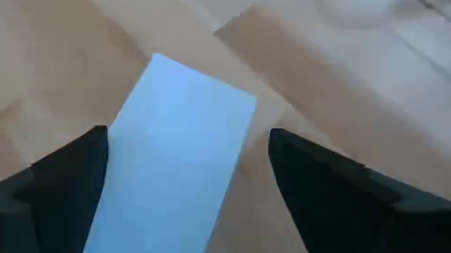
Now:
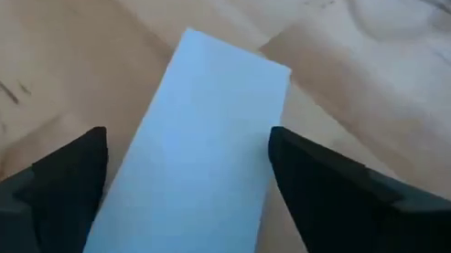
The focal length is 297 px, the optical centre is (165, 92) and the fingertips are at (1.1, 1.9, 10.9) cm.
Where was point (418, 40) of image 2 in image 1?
[380, 25]
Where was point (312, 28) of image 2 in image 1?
[269, 13]
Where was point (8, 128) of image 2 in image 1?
out of view
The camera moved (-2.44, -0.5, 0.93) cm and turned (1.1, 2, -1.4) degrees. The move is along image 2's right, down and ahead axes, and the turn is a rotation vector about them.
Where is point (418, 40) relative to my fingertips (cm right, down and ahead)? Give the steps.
Same point in image 1: (380, 25)
Lens distortion: small
Corrected for the turn = (380, 25) rotated by (-1.1, -2, 1.4) degrees = (365, 37)
Disparity in x = 365 - 418 = -53 px
Pixels from centre = 365 - 165 = 200 px
Depth = (focal length * move right - pixels from centre * move ahead) / disparity = (297 * (-2.44) - 200 * 0.93) / (-53) = (-724.68 - 186) / (-53) = -910.68 / (-53) = 17.2 cm
Right of the camera = (x - centre x) * depth / focal length = (418 - 165) * 17.2 / 297 = 14.7 cm
Down from the camera = (y - centre y) * depth / focal length = (40 - 92) * 17.2 / 297 = -3.0 cm
Offset = (right, down, depth) - fingertips = (14.7, -3.0, 17.2) - (1.1, 1.9, 10.9) = (13.6, -4.9, 6.3) cm
Would closing now pinch that exact spot? no
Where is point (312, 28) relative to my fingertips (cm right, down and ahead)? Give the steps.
Same point in image 1: (269, 13)
Lens distortion: small
Corrected for the turn = (269, 13) rotated by (-1.1, -2, 1.4) degrees = (259, 22)
Disparity in x = 259 - 312 = -53 px
Pixels from centre = 259 - 165 = 94 px
Depth = (focal length * move right - pixels from centre * move ahead) / disparity = (297 * (-2.44) - 94 * 0.93) / (-53) = (-724.68 - 87.42) / (-53) = -812.1 / (-53) = 15.3 cm
Right of the camera = (x - centre x) * depth / focal length = (312 - 165) * 15.3 / 297 = 7.6 cm
Down from the camera = (y - centre y) * depth / focal length = (28 - 92) * 15.3 / 297 = -3.3 cm
Offset = (right, down, depth) - fingertips = (7.6, -3.3, 15.3) - (1.1, 1.9, 10.9) = (6.5, -5.2, 4.4) cm
Would closing now pinch that exact spot? no
